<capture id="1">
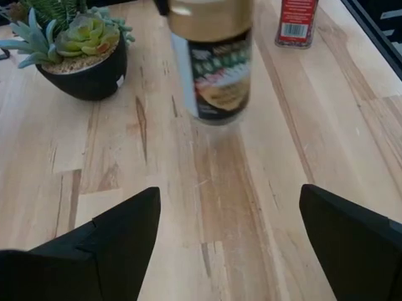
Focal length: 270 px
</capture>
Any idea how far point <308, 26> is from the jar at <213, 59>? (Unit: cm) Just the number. 21.0
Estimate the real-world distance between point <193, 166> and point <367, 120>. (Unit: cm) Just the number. 18.7
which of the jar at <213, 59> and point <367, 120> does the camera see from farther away point <367, 120>
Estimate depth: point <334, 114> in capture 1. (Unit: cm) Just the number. 28.8
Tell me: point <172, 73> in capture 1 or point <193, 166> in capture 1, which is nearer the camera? point <193, 166> in capture 1
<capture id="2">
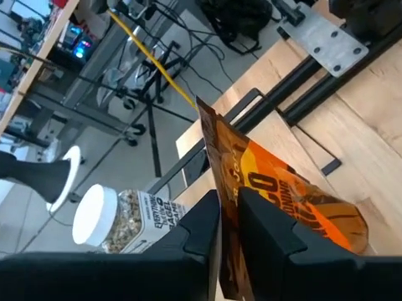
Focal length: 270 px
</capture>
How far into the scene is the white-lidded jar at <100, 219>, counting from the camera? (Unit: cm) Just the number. 18.7
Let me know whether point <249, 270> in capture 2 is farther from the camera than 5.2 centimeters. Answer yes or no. Yes.
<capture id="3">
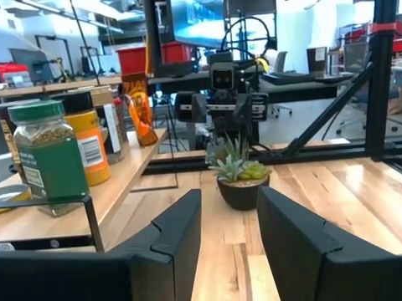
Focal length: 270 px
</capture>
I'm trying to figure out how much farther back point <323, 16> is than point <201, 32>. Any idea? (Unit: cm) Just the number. 230.9
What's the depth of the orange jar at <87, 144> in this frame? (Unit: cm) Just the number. 31.7
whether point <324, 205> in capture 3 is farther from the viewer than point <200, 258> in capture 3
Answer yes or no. Yes.
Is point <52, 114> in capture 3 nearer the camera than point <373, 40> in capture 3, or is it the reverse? point <52, 114> in capture 3
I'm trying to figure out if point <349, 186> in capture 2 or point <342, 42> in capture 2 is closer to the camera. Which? point <349, 186> in capture 2
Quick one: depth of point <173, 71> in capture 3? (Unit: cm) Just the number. 104.0
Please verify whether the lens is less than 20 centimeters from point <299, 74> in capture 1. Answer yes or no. No.
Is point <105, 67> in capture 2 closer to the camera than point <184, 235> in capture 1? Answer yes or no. No.
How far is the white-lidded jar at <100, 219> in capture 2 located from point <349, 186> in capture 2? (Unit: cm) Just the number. 27.4
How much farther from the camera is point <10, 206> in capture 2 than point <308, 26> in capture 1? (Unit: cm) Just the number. 435.6
